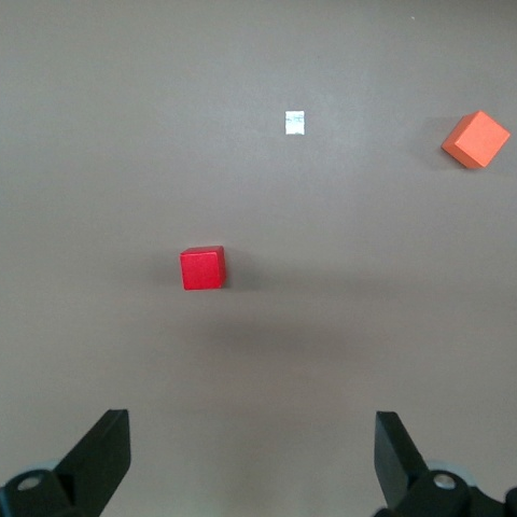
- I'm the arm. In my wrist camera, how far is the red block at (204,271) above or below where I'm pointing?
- The vertical component of the red block at (204,271)'s offset from the gripper axis, in the wrist image, is 0.7 inches up.
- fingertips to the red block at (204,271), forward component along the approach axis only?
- For the fingertips to be even with the red block at (204,271), the arm must advance 15.0 inches.
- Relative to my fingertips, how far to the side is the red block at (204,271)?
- The TCP must translate sideways to align with the red block at (204,271), by 3.5 inches left.
